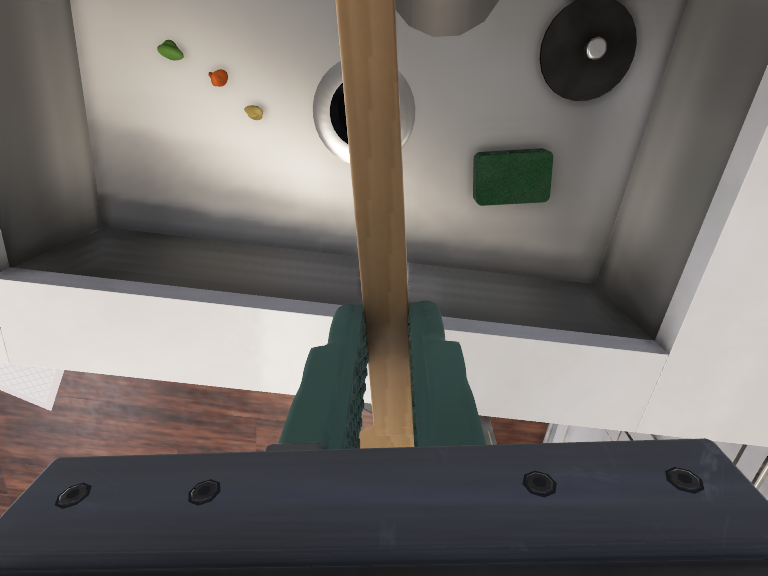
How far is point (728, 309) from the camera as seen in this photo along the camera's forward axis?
44.9 cm

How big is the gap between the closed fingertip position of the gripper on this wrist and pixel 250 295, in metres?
0.357

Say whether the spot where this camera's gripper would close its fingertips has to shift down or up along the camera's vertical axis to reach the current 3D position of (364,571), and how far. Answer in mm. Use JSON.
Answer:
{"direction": "down", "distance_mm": 21}

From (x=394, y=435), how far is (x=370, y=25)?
0.456 feet

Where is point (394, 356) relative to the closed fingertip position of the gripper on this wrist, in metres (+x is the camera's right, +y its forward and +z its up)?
(0.002, -0.004, -0.010)

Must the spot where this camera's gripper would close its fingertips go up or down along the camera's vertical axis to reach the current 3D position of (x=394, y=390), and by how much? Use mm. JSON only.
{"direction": "down", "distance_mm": 23}

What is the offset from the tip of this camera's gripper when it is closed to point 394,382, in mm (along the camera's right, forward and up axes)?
(2, 0, -20)

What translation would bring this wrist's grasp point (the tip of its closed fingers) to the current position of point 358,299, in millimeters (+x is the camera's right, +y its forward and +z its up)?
(-31, 358, 1)

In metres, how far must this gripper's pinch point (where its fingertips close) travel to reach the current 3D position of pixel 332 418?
0.064

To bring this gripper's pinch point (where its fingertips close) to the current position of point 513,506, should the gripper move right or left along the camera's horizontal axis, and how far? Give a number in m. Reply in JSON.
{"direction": "right", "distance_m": 0.017}

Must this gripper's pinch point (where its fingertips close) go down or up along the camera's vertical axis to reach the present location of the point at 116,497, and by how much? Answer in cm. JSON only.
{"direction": "down", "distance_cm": 1.8}

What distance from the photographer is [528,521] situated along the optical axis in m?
0.061

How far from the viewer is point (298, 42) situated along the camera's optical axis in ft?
1.788

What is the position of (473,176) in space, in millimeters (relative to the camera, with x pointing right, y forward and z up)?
(119, 598, 148)

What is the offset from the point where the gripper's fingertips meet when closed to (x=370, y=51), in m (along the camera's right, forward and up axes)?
(-0.005, -0.042, 0.078)

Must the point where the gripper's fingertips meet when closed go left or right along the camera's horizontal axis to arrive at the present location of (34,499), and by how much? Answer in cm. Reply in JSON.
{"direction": "left", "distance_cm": 5.6}

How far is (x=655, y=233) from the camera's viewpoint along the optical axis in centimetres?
52.8

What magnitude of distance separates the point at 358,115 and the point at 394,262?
46mm

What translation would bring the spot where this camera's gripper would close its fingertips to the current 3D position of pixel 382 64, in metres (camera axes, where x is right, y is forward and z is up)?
(-0.002, -0.040, 0.075)
